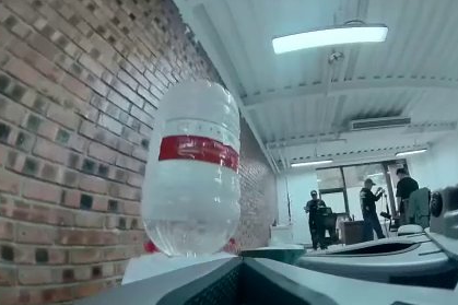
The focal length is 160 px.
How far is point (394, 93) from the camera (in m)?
2.224
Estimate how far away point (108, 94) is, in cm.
50.4
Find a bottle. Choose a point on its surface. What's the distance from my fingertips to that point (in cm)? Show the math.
Where the fingertips would meet: at (259, 246), depth ~ 11.0 cm
Bottle: at (189, 208), depth ~ 29.4 cm
Ahead = object depth - fingertip depth = 29.4 - 11.0 = 18.4 cm
Right of the fingertips ~ -11.7 cm
Down from the fingertips ~ 1.8 cm
Total distance = sqrt(ahead**2 + right**2 + down**2) = sqrt(18.4**2 + (-11.7)**2 + 1.8**2) = 21.9 cm
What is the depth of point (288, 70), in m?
2.066
